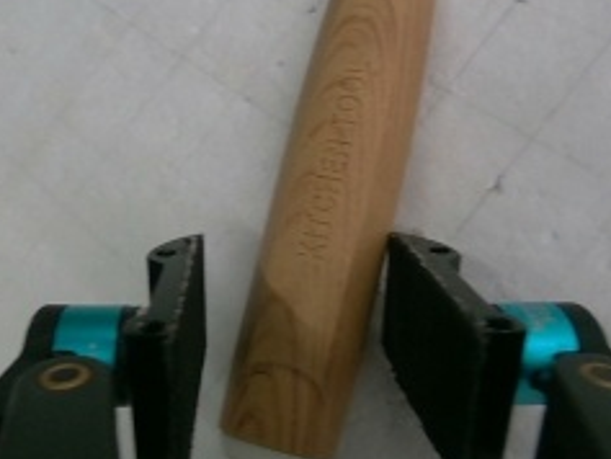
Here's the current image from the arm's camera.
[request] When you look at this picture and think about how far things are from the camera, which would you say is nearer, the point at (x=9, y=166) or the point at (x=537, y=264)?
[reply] The point at (x=537, y=264).
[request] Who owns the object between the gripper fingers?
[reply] The photo doesn't show who owns it, so I can't tell.
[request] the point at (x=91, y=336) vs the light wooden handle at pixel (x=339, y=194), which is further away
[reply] The light wooden handle at pixel (x=339, y=194).
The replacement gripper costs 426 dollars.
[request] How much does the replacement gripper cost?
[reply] The replacement gripper costs 426 dollars.
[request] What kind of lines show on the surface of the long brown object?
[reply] It has a wood-grain pattern of darker curving lines.
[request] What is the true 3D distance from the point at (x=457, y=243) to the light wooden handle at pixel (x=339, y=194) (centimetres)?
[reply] 2.5 cm.
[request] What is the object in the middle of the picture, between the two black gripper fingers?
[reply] It is a wooden-looking handle, engraved with the words "KITCHEN TOOL".
